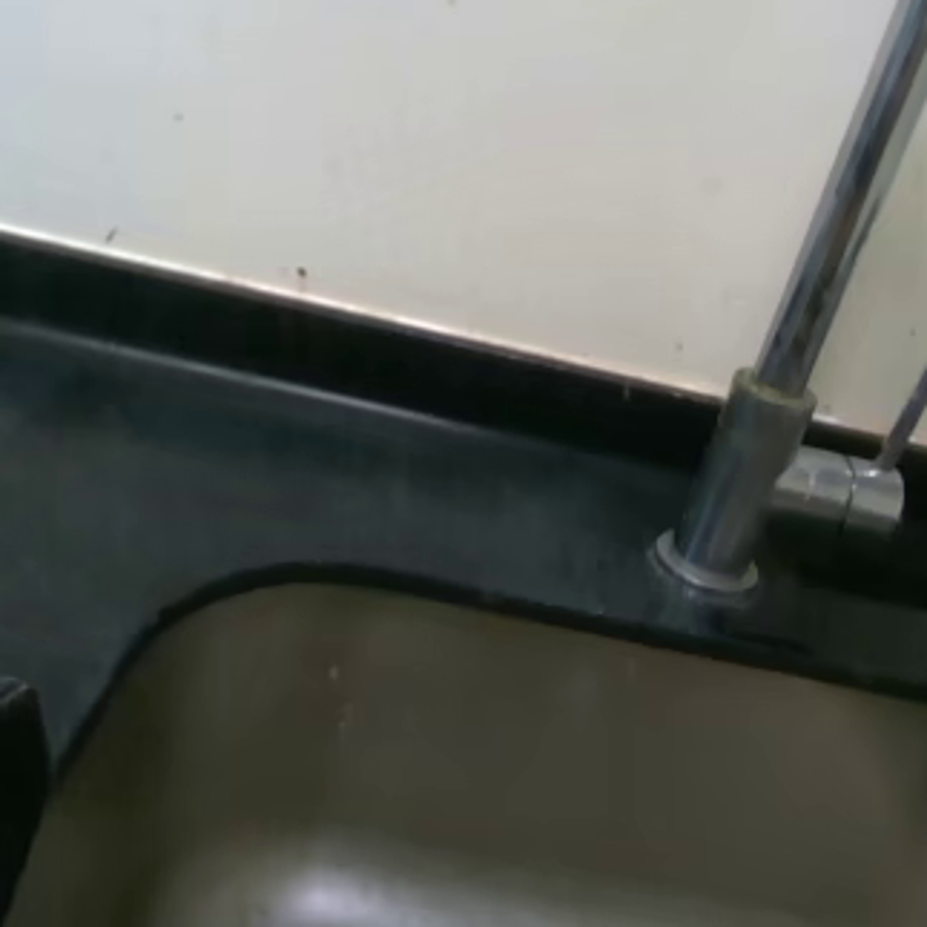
Depth-wise, along the approach, the faucet near (827, 245) lies in front of the fingers by 0.302 m.
Relative to the jaws, the side-to-side position of the faucet near (827, 245) is 0.112 m right.
